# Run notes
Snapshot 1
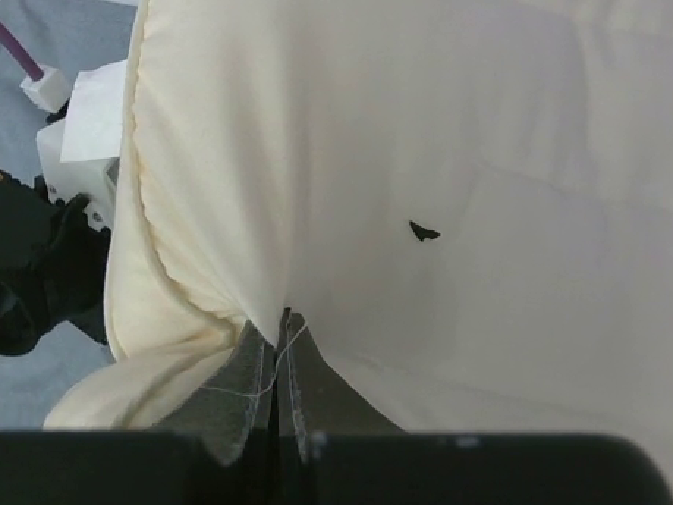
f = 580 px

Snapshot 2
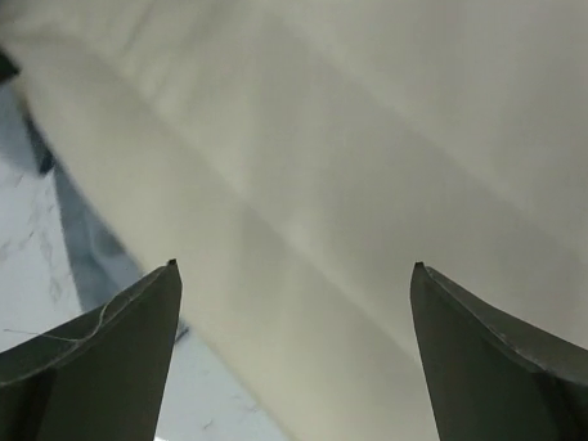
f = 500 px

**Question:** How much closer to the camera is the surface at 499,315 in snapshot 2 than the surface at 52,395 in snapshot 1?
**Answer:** 44.1 cm

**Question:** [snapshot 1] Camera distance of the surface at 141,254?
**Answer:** 15.2 cm

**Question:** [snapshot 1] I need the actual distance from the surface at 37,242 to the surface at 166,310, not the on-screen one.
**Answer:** 13.2 cm

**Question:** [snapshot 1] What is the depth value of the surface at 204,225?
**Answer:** 15.6 cm

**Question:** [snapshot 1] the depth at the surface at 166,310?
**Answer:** 14.8 cm

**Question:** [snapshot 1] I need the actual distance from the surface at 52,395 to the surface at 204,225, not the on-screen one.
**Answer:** 48.3 cm

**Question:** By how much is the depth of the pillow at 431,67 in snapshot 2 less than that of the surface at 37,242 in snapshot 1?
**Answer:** 5.8 cm

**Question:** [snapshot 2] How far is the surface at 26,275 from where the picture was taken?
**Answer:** 39.8 cm

